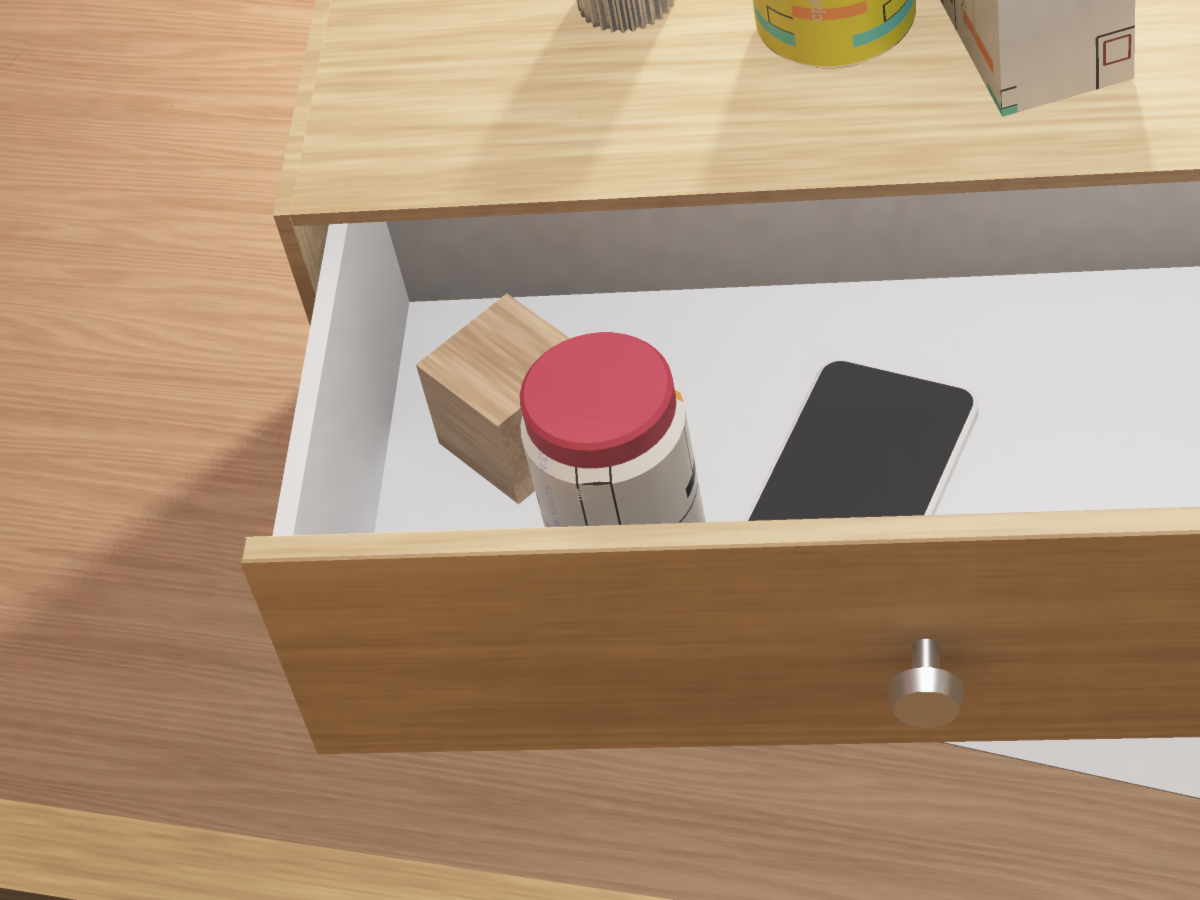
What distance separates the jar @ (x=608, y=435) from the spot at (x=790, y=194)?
Approx. 125 millimetres
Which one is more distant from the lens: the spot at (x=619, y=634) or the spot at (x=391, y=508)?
The spot at (x=391, y=508)
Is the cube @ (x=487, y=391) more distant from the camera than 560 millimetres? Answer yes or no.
Yes
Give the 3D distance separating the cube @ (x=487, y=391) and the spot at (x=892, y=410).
Approx. 172 millimetres
